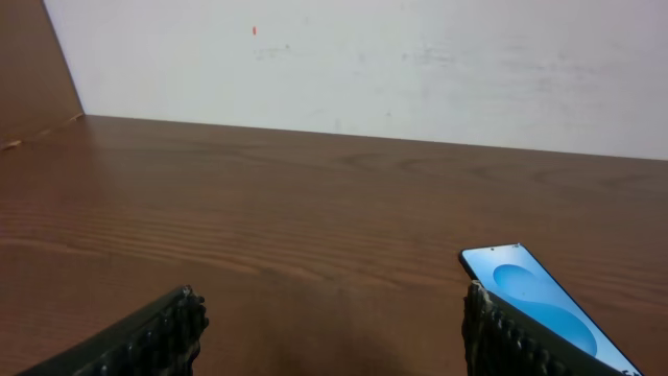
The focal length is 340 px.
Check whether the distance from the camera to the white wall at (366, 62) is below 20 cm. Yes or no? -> No.
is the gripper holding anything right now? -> no, it's empty
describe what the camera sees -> A brown wood-grain surface against a white wall, with a flat phone-like item with a blue face on the right and two black gripper fingers at the bottom.
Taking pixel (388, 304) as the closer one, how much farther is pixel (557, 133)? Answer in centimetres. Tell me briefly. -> The range offset of pixel (557, 133) beyond pixel (388, 304) is 28.5 cm.
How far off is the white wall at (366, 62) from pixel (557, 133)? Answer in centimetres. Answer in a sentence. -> The direct distance between pixel (557, 133) and the white wall at (366, 62) works out to 35.2 cm.
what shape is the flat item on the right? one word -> rectangular
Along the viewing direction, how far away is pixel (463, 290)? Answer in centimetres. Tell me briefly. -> The scene depth at pixel (463, 290) is 31.2 cm.
